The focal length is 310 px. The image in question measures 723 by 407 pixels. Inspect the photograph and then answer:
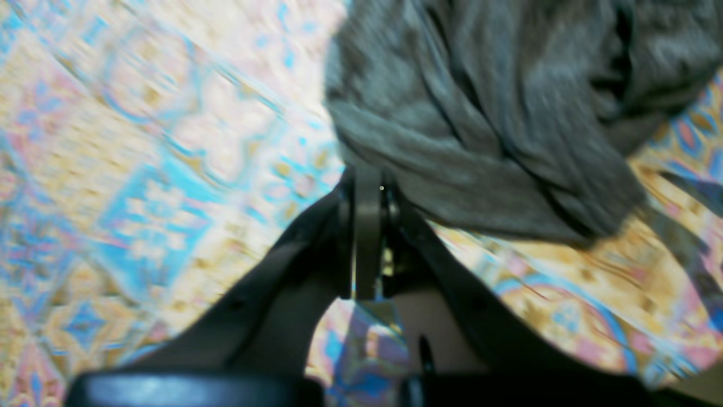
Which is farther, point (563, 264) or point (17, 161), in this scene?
point (17, 161)

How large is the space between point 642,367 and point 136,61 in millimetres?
434

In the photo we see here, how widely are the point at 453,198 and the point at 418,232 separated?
0.352 feet

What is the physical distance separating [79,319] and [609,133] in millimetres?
391

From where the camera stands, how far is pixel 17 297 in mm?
245

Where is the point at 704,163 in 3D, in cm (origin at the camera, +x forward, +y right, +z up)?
(18.2, 20.4, 2.6)

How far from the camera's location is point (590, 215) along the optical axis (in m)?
0.17

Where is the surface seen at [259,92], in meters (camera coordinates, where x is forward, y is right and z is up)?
(0.244, -0.086, 0.091)

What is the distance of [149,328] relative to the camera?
21.9 cm

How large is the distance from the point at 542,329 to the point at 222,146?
0.25 meters

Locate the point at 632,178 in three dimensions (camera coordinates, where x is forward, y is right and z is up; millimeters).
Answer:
(170, 148, 16)

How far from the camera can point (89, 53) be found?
28.4 centimetres

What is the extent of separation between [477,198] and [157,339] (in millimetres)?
239

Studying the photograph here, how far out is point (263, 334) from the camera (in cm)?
6.0

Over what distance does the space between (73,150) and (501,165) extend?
345 mm

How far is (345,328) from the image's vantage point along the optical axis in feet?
0.65

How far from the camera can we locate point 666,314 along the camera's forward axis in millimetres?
172

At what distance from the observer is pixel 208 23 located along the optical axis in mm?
266

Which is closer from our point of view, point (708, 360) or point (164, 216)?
point (708, 360)

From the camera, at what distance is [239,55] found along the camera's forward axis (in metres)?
0.25
